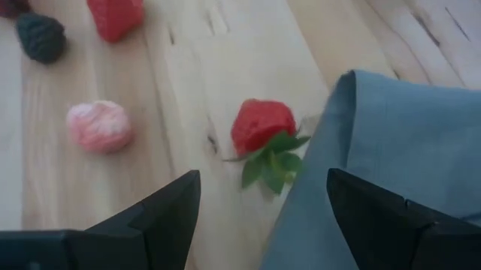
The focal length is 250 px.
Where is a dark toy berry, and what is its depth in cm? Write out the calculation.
Position in the image: (42, 37)
Edge pixels: (34, 59), (45, 16)
Apparent size = sqrt((45 - 34)^2 + (59 - 16)^2) = 44 px
Real size ≈ 2.6 cm
Distance = focal length * real size / apparent size = 250 * 2.6 / 44 = 14.8 cm
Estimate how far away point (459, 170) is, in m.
0.105
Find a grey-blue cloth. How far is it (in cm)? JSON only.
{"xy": [398, 133], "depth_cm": 12.3}
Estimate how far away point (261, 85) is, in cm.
14.9
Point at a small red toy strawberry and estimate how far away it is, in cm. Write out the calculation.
Position in the image: (263, 132)
Edge pixels: (262, 177), (277, 101)
Apparent size = sqrt((277 - 262)^2 + (177 - 101)^2) = 77 px
Real size ≈ 3.7 cm
Distance = focal length * real size / apparent size = 250 * 3.7 / 77 = 12.0 cm
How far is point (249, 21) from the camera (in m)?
0.165
